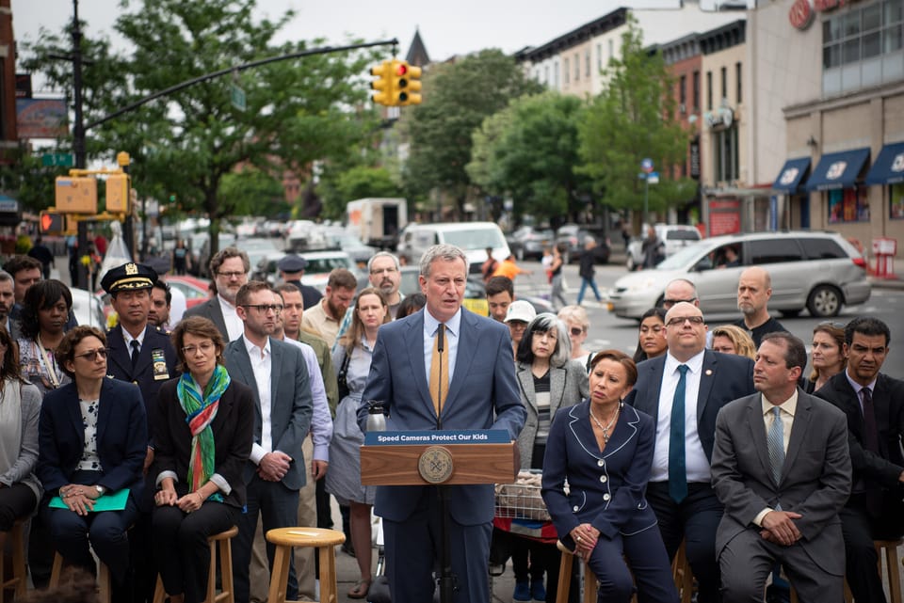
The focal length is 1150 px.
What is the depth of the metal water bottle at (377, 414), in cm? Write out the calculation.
Edges: (376, 400), (376, 432)
Real size ≈ 14.9 cm
Apparent size = 432 - 400 = 32 px
Distance = focal length × real size / apparent size = 1150 × 14.9 / 32 = 535.5 cm
